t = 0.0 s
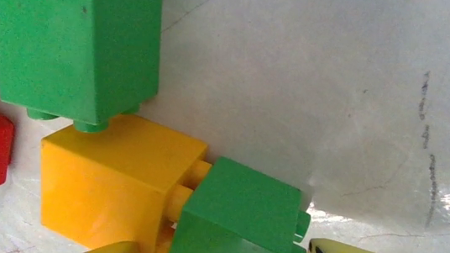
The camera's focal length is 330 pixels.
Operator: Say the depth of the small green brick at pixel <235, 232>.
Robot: Approx. 8.0 cm
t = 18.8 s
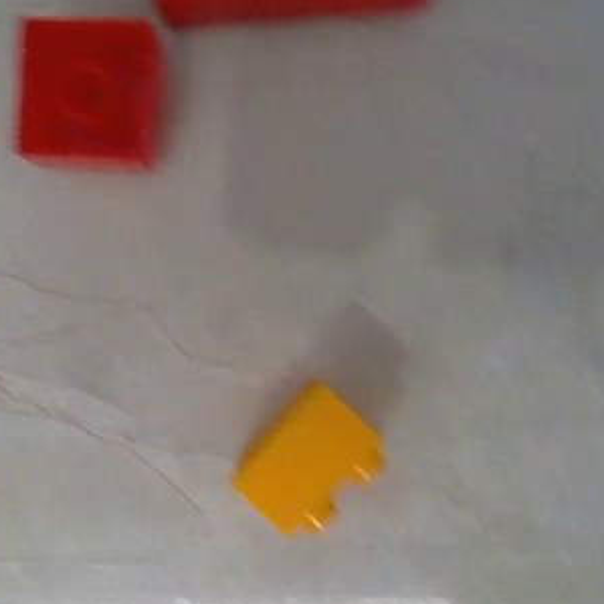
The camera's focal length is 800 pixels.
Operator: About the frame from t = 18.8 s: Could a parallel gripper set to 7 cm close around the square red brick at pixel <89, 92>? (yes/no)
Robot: Yes
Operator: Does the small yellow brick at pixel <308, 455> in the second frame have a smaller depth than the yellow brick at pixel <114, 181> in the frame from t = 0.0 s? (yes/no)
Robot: No
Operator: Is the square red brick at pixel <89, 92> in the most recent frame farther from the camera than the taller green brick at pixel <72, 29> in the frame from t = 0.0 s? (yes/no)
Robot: Yes
